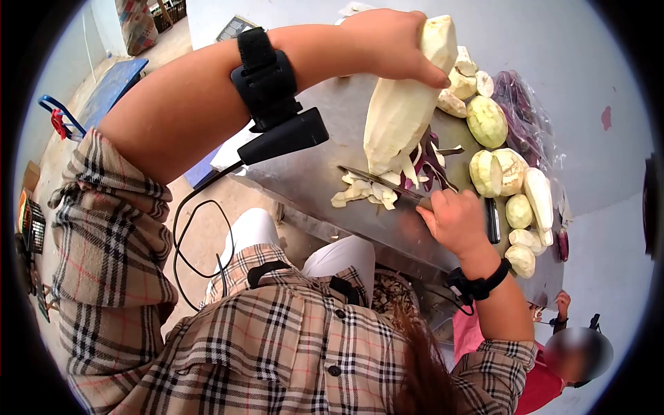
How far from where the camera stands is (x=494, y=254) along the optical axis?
24.8 cm

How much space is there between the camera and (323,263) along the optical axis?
1.960 ft

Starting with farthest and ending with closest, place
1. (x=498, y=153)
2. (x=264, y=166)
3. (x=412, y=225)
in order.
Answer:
1. (x=498, y=153)
2. (x=412, y=225)
3. (x=264, y=166)

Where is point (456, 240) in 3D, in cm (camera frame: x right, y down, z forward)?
(17.2, 4.8, 26.7)

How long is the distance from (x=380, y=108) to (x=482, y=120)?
36.8cm

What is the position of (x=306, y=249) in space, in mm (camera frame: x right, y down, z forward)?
(-145, 208, 1026)

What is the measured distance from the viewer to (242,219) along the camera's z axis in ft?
1.906

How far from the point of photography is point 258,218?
58.7 cm

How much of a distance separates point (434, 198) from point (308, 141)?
210 mm

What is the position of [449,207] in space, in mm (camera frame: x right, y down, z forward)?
(158, 1, 267)

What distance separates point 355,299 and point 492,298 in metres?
0.231

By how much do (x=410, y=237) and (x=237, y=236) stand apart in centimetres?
44.7

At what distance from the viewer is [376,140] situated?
9.54 inches

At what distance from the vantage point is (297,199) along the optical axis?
273 mm

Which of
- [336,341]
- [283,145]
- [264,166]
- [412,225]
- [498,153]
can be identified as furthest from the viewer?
[498,153]

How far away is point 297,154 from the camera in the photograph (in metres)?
0.282

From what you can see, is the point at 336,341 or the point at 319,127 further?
the point at 336,341

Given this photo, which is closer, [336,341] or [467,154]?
[336,341]

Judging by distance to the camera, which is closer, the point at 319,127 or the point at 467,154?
the point at 319,127

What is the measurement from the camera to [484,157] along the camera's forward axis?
34.8 cm

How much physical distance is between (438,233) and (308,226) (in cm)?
62.8

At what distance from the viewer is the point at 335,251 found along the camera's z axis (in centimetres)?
62.4

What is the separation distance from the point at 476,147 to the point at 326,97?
403 millimetres
